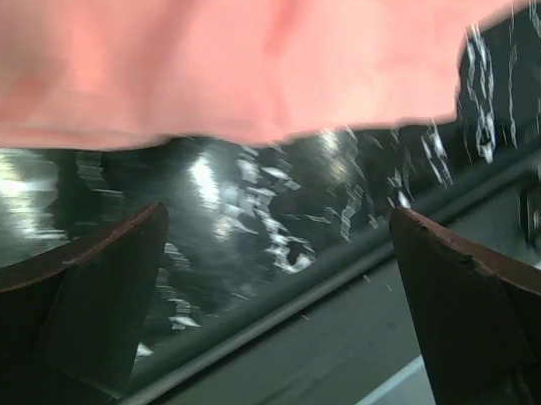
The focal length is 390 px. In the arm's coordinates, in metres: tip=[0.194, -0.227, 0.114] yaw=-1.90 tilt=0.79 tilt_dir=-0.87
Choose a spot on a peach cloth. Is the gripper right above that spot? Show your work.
Peach cloth: pixel (112, 35)
Where the gripper would land: (203, 167)
Gap right in the image ≈ -0.046 m
Gap up in the image ≈ 0.075 m
Image right, in the arm's axes = (cos(yaw), sin(yaw)) = (cos(-1.90), sin(-1.90)) = (-0.323, -0.946)
Image up, in the arm's axes = (-sin(yaw), cos(yaw)) = (0.946, -0.323)
Move = gap right × image right + gap up × image up = -0.046 × (-0.323, -0.946) + 0.075 × (0.946, -0.323) = (0.086, 0.019) m
Goal = tip + move = (0.194, -0.227) + (0.086, 0.019) = (0.280, -0.208) m
Distance to move = √(0.086² + 0.019²) = 0.088 m
Lined up (within 0.02 m)? 0.088 ≥ 0.02, so no
